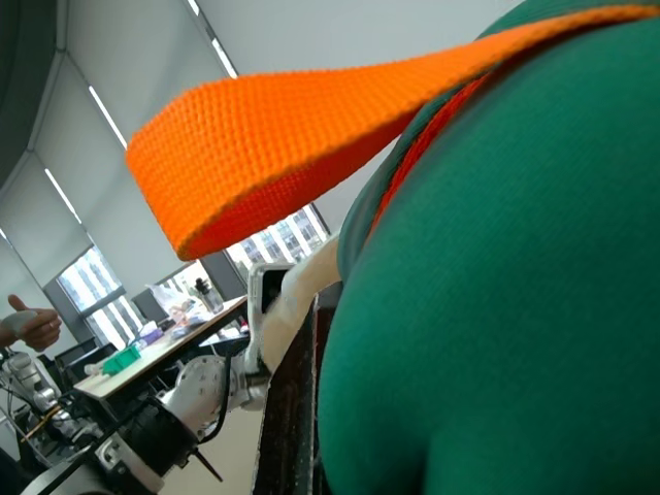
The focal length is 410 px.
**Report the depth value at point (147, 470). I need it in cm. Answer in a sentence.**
Point (147, 470) sits about 34.6 centimeters away.

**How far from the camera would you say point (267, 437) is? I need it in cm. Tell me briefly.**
Around 6.4 centimeters.

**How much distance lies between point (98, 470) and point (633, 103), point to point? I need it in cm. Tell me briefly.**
Straight line: 42.1 centimeters.

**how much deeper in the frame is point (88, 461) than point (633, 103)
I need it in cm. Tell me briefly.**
About 28.3 centimeters.

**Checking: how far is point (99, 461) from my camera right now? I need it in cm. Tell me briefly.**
About 34.3 centimeters from the camera.

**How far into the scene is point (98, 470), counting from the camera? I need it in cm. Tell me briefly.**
33.8 centimeters, roughly.

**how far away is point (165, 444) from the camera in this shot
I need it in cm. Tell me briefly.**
35.9 centimeters.

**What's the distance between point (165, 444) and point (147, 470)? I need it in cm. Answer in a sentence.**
I'd say 2.3 centimeters.

